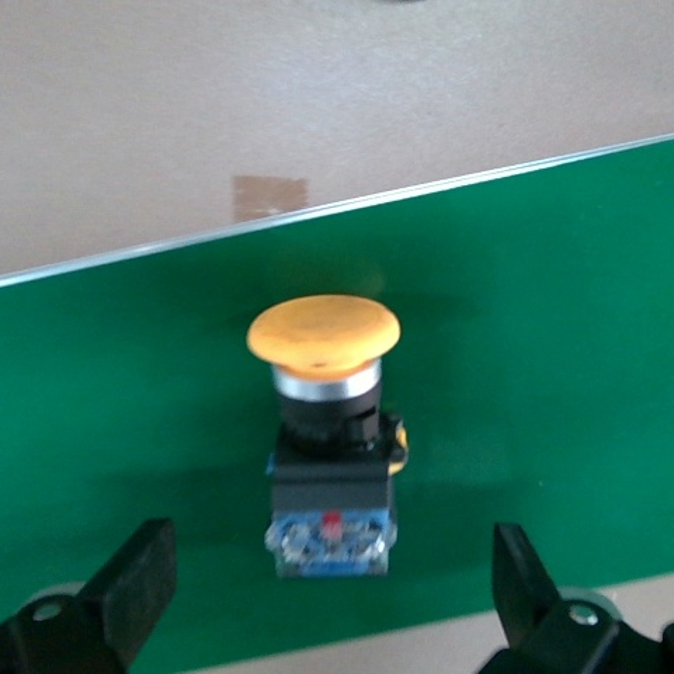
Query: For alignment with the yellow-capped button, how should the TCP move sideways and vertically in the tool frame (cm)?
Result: 0.2 cm left, 6.3 cm up
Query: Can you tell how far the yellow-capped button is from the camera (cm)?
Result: 13.6 cm
